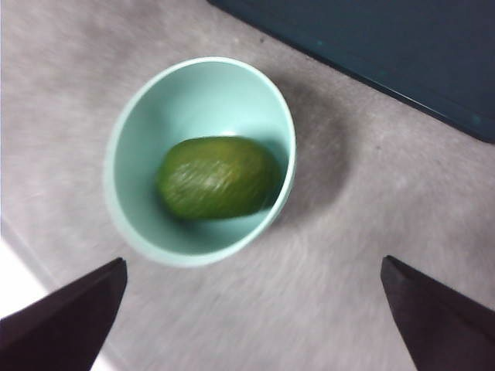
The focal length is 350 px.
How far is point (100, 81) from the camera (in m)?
0.30
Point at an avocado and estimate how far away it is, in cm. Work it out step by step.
Location: (218, 178)
Edges: (218, 136), (218, 219)
Size in the image = 219 - 136 = 83 px
Actual size ≈ 4.9 cm
Depth = focal length × actual size / size in the image = 350 × 4.9 / 83 = 20.7 cm
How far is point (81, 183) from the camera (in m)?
0.29
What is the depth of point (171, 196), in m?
0.21
